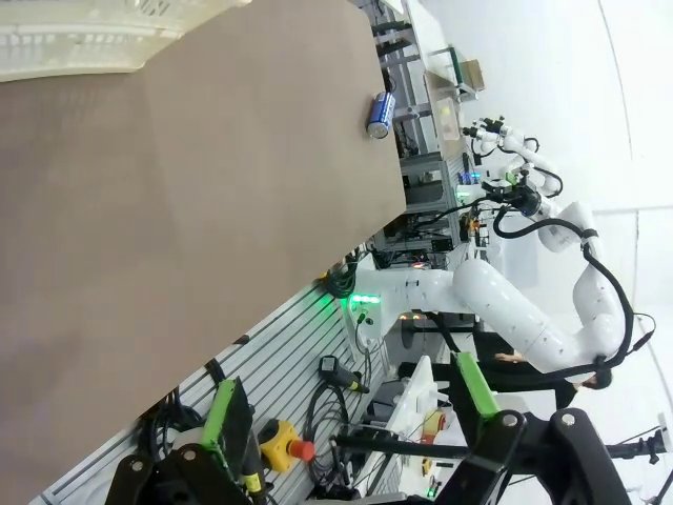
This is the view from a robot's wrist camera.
[request] Need to know the nearer one: the surface at x=625, y=450 or the surface at x=407, y=92.
[reply] The surface at x=625, y=450.
[request] Say how far the surface at x=137, y=119 is from the surface at x=407, y=92.
[reply] 418.2 cm.
[request] Calculate the distance from the surface at x=625, y=450 to the surface at x=579, y=109.
[reply] 390.2 cm.
